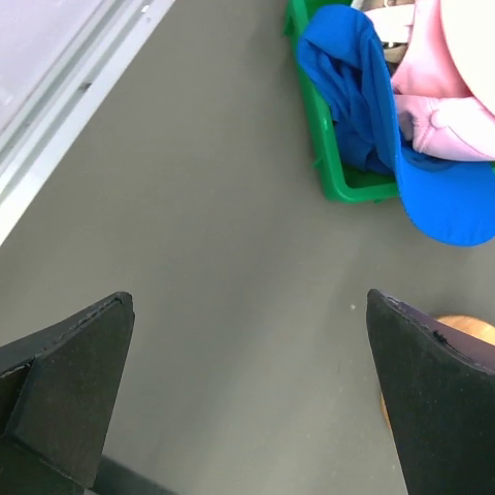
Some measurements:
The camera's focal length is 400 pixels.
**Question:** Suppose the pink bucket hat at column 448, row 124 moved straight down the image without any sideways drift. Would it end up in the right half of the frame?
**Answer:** Yes

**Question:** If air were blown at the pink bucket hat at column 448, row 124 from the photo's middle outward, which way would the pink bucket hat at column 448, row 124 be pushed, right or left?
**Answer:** Right

